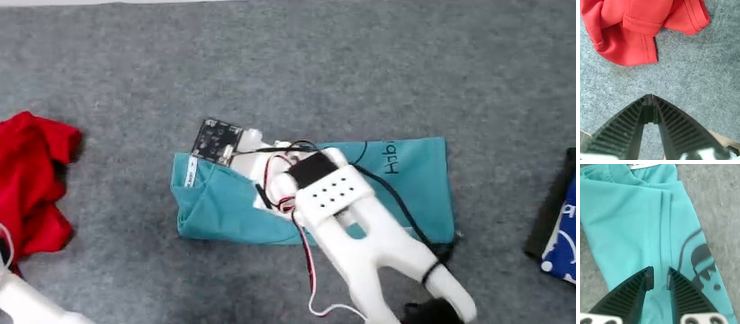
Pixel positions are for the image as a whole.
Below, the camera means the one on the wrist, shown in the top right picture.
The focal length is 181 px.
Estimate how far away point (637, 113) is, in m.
0.112
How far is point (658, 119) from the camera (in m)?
0.119
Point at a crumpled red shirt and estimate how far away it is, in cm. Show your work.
Location: (636, 8)
Opposite edges: (582, 18), (710, 18)
Apparent size = 710 - 582 = 128 px
Actual size ~ 15.1 cm
Depth = focal length * actual size / apparent size = 181 * 15.1 / 128 = 21.4 cm
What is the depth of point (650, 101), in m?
0.127
